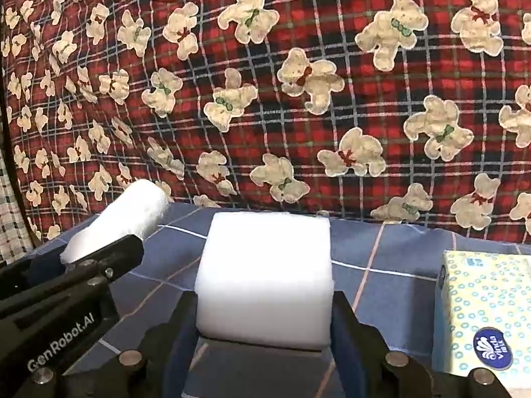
Suppose I rotate this shot 90° clockwise to make it portrait. Will the white foam block @ [264, 280] sit higher or lower in the frame than the tissue pack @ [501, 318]?
Answer: Higher
Someone named the side of the tissue pack that the white foam block @ [264, 280] is on and got it right. Which side did they name, left or right?
Answer: Left
